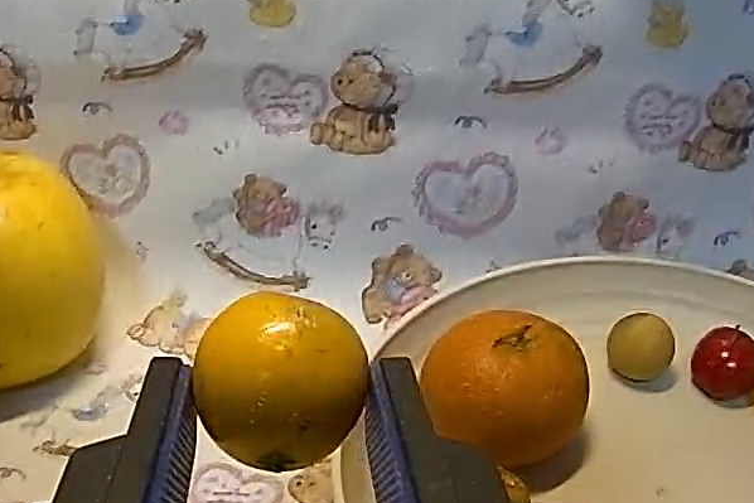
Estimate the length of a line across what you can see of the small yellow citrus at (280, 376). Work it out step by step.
True span ≈ 2.8 cm
Edge pixels: (250, 467), (306, 299)
Span in the image = √((306 - 250)² + (467 - 299)²) = 177 px
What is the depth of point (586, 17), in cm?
23.4
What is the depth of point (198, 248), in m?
0.291
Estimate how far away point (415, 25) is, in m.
0.244
